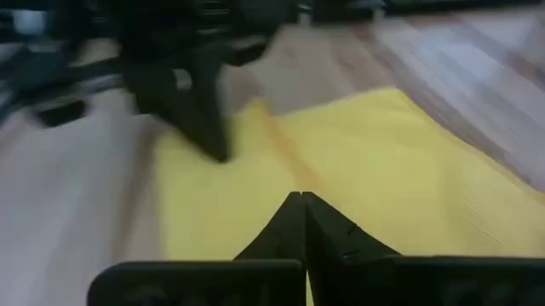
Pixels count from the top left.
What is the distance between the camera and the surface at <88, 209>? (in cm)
About 17.4 cm from the camera.
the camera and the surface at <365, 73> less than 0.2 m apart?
no
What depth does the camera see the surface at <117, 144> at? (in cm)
It's roughly 21.7 cm from the lens.
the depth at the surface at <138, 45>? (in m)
Estimated at 0.173 m.
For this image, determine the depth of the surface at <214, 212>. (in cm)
17.1 cm.
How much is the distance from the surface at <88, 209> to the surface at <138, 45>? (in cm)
Best guess: 10.9 cm.
